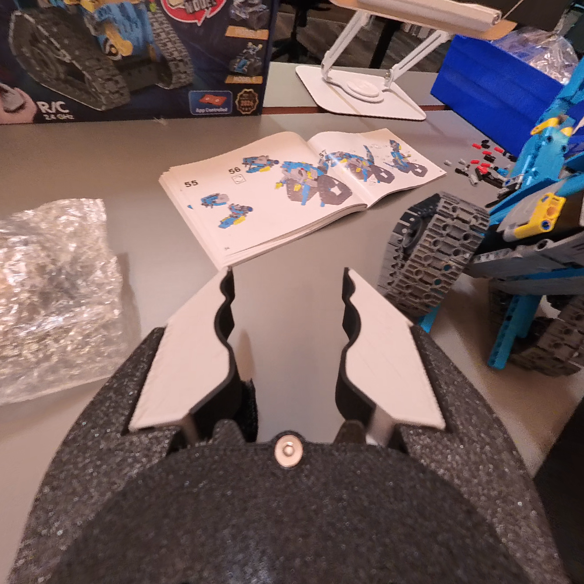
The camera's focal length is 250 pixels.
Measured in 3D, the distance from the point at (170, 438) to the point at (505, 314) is 289 millimetres.
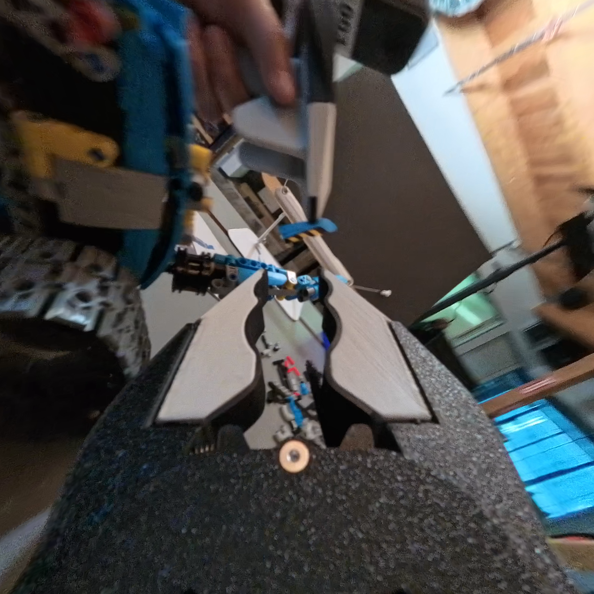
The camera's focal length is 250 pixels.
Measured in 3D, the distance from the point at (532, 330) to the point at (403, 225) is 5800 millimetres.
